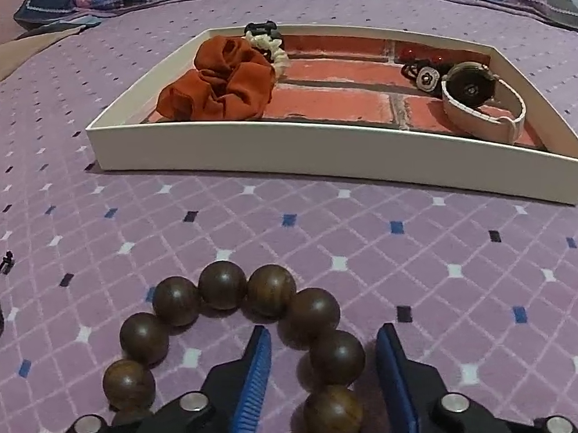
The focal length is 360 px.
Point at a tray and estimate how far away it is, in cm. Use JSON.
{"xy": [344, 111], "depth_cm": 25.8}
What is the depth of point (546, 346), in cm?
12.5
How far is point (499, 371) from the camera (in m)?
0.120
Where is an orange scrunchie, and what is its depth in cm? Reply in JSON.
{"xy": [231, 80], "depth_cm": 23.1}
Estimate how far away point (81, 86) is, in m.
0.354
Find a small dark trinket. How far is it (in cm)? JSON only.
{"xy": [221, 282], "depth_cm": 13.3}
